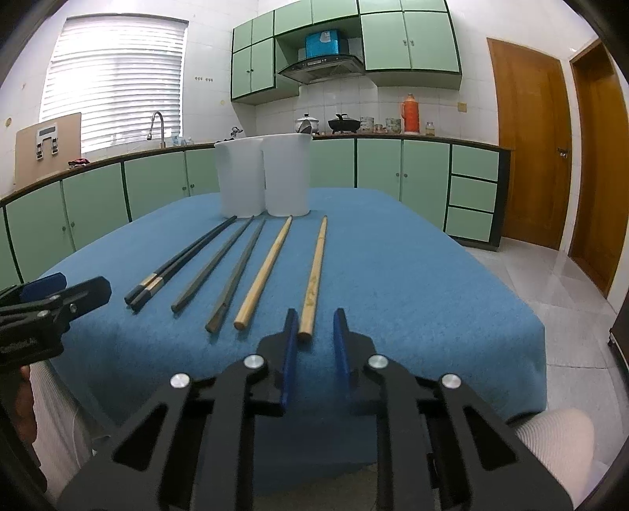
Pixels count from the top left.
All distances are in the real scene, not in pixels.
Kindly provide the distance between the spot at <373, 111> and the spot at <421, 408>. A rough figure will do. Approximately 248 centimeters.
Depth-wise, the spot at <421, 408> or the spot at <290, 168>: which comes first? The spot at <421, 408> sits closer.
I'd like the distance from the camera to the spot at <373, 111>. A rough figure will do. The depth is 199 centimeters.
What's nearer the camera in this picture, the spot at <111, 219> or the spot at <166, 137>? The spot at <111, 219> sits closer.
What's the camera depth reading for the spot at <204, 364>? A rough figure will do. The depth is 10 centimeters.
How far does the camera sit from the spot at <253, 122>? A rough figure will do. Maybe 258 centimeters.
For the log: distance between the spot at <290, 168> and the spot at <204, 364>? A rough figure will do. That's roughly 29 centimeters.
